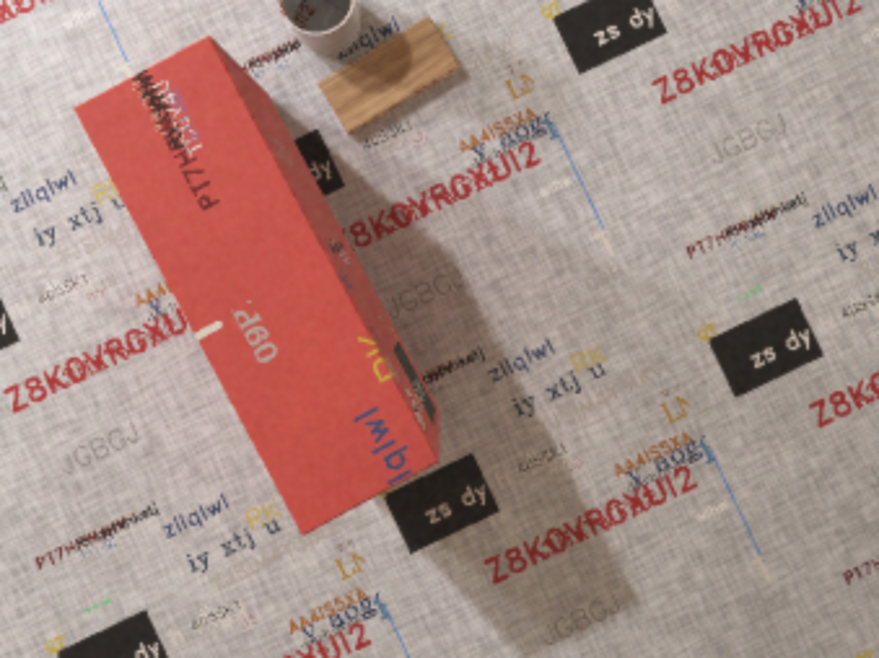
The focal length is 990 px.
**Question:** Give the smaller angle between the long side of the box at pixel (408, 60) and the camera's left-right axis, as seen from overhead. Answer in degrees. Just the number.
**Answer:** 31

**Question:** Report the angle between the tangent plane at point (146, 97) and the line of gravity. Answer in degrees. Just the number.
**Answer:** 90

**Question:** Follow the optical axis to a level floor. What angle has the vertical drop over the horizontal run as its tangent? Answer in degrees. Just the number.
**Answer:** 86

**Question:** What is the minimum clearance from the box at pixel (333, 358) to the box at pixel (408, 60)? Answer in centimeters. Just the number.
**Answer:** 2.3

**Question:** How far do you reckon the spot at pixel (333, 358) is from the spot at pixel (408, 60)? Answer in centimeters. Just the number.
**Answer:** 17.6

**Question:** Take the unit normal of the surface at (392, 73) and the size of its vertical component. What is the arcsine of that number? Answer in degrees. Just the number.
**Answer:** 90

